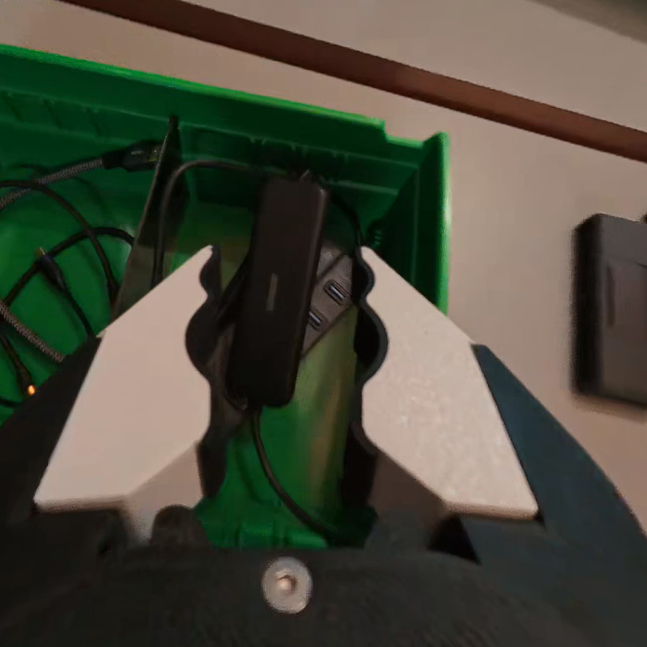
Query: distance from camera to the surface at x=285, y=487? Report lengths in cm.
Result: 26.7 cm
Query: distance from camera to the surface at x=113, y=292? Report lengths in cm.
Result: 25.6 cm
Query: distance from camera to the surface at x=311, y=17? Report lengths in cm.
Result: 33.3 cm
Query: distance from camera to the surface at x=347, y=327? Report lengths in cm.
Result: 29.3 cm
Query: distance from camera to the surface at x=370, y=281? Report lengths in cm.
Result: 11.6 cm
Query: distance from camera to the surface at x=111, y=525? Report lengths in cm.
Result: 6.1 cm
